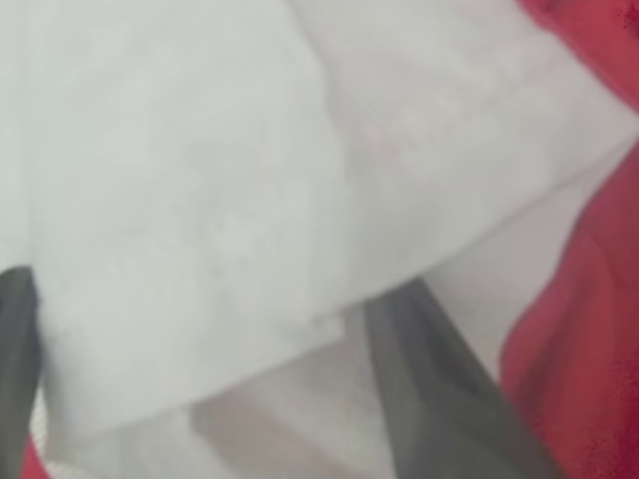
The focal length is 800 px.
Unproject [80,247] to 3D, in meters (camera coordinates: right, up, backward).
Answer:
(-0.027, -0.001, -0.087)

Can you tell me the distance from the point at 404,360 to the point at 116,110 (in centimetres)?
4.1

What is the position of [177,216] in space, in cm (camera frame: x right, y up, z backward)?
(-1.5, 0.2, -8.2)

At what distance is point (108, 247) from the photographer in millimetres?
85

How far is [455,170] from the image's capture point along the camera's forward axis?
86mm

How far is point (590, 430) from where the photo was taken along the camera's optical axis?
0.376 ft

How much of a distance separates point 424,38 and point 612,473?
0.066m

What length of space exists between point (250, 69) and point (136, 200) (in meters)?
0.018

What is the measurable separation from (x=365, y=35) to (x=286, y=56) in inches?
0.47

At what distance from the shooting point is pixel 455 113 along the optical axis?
0.287 feet

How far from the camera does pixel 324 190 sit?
7.9 cm

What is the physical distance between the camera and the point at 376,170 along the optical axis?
8.3cm

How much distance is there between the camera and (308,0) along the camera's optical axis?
0.089 m

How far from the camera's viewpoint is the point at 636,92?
10.8cm

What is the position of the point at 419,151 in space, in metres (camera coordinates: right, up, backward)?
(0.010, 0.009, -0.085)

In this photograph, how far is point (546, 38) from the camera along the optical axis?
9.4 centimetres
